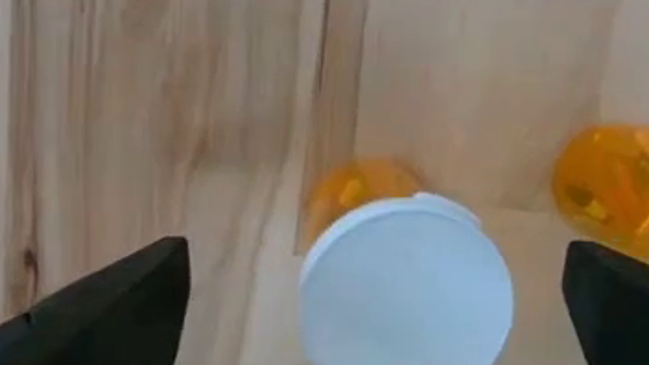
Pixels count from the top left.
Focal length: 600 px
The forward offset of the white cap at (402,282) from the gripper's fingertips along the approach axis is 6mm.
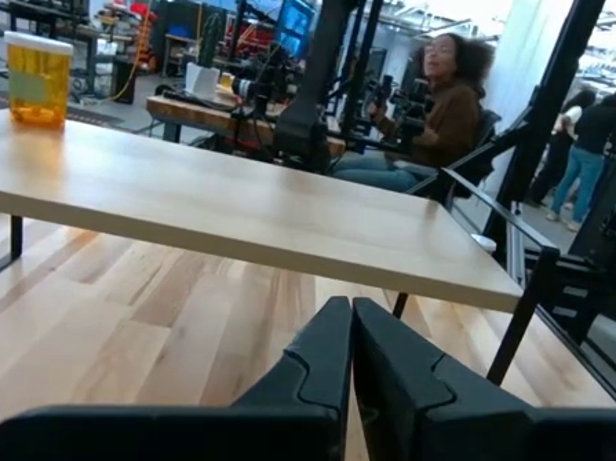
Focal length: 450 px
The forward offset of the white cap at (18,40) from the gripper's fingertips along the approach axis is 249mm.
